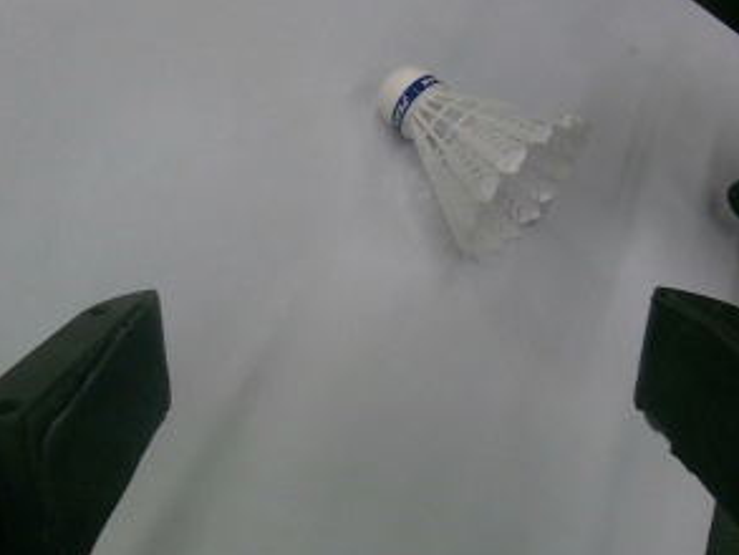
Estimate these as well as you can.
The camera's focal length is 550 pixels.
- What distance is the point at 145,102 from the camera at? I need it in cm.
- 20.2 cm
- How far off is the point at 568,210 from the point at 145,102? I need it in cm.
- 18.3 cm
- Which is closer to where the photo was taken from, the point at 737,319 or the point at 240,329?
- The point at 737,319
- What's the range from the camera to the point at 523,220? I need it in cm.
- 23.3 cm
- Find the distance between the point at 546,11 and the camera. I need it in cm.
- 30.0 cm
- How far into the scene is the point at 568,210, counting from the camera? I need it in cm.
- 24.8 cm
